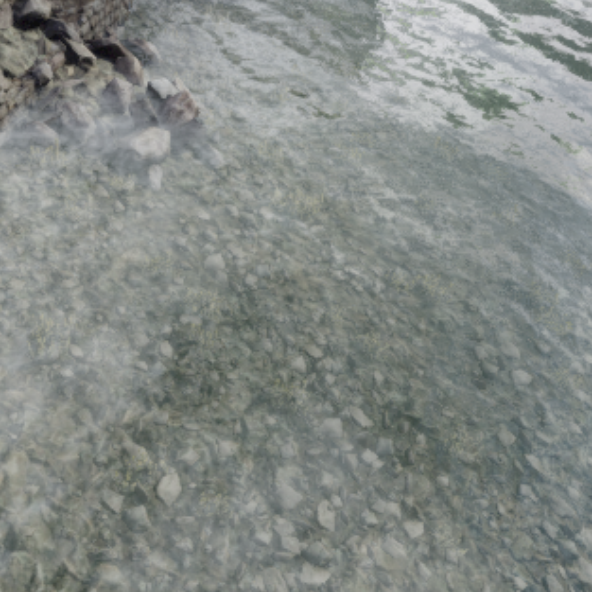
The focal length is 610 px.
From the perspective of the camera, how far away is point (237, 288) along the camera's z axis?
6967 mm

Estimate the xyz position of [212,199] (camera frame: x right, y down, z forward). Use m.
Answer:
(-1.15, -1.29, 8.01)

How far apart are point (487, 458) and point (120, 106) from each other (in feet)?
21.0

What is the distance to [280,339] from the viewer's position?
6657 mm

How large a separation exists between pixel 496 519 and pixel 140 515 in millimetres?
3322

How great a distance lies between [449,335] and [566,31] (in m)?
15.6

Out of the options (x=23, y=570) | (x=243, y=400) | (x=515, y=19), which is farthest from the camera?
(x=515, y=19)

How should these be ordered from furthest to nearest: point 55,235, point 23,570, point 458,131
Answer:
1. point 458,131
2. point 55,235
3. point 23,570

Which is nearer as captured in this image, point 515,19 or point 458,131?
point 458,131

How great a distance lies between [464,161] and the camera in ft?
36.8

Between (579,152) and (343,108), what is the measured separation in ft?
16.2

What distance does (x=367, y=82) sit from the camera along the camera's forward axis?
1251 cm

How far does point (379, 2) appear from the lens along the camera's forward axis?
16.6 meters

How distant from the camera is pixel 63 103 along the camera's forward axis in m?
7.77

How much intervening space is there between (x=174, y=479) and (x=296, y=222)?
4251mm

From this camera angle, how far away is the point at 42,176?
705 centimetres

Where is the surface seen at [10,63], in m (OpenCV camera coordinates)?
(-3.82, -3.11, 7.57)

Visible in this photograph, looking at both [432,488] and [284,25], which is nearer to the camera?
[432,488]

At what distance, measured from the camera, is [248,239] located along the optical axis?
7684 millimetres

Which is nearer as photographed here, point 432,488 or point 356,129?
point 432,488

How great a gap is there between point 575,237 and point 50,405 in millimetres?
8620

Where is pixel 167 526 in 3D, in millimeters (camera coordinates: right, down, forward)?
(-1052, 1850, 4746)

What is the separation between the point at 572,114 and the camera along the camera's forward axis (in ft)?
47.5
